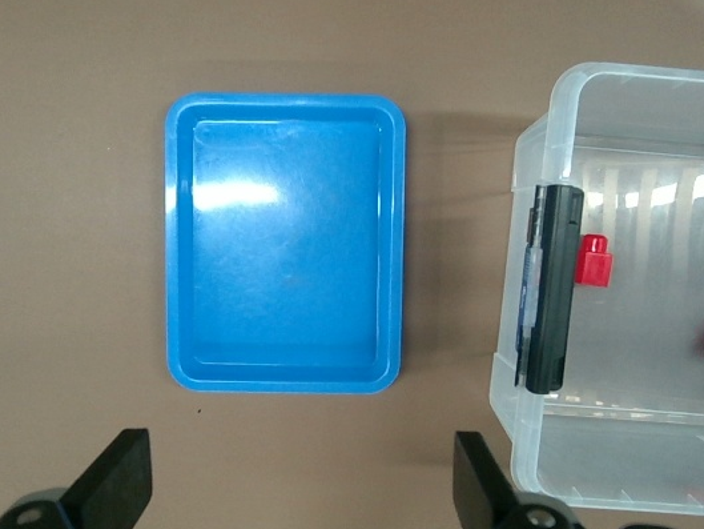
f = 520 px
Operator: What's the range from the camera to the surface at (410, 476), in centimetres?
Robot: 62.5 centimetres.
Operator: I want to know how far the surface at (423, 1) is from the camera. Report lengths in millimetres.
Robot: 586 millimetres.
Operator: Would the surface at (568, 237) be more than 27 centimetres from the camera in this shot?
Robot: Yes.
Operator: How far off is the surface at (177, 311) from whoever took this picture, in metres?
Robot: 0.577 metres.
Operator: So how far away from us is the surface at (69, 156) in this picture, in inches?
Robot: 22.8 inches.
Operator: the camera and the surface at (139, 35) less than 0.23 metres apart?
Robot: No.
